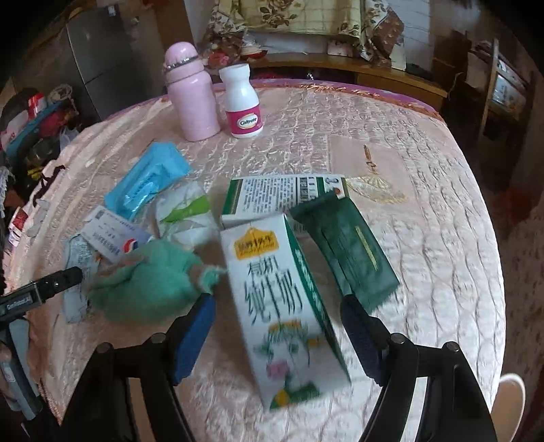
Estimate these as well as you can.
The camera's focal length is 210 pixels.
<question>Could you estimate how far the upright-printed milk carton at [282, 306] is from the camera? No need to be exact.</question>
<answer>4 inches</answer>
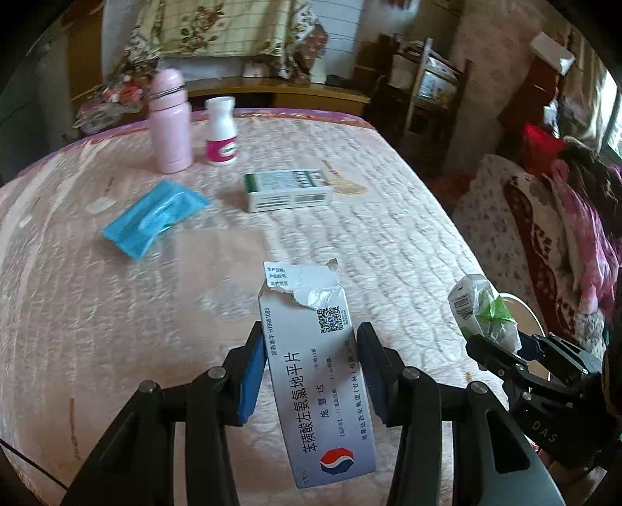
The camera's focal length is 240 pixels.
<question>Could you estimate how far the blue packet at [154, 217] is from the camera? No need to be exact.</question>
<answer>9 inches</answer>
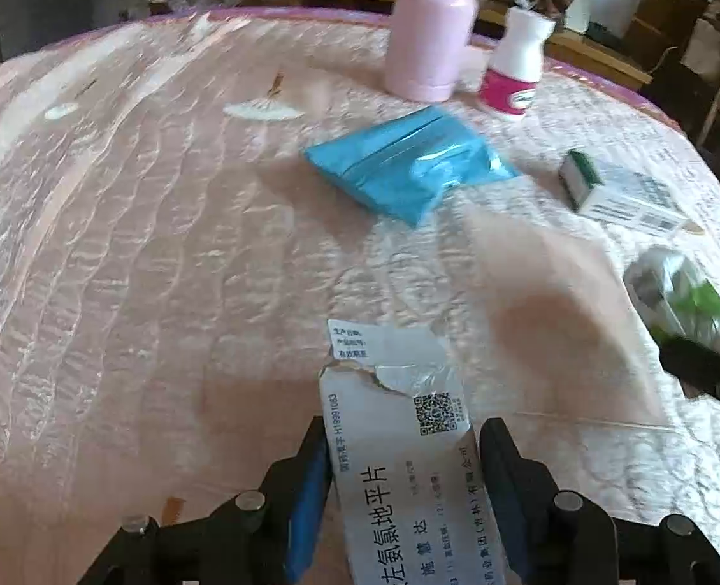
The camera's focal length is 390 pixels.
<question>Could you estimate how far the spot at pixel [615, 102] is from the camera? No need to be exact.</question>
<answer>18 inches</answer>
